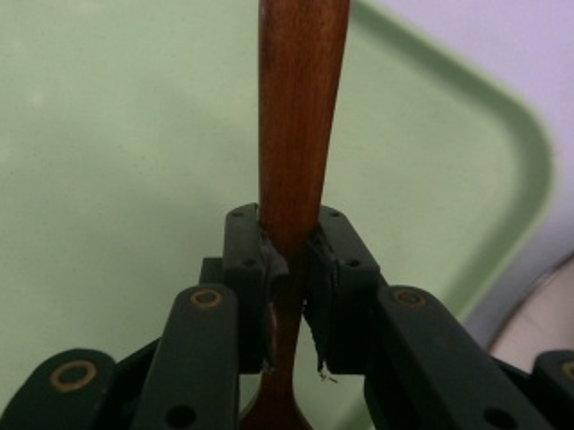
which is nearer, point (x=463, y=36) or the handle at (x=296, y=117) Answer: The handle at (x=296, y=117).
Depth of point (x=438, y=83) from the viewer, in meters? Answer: 0.161 meters.
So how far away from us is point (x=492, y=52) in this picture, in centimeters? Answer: 16.5 centimeters.
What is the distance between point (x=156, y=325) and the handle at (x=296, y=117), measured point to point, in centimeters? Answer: 12.8 centimeters.
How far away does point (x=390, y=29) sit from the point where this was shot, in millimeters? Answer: 157 millimeters.
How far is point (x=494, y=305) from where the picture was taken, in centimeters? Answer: 16.6 centimeters.
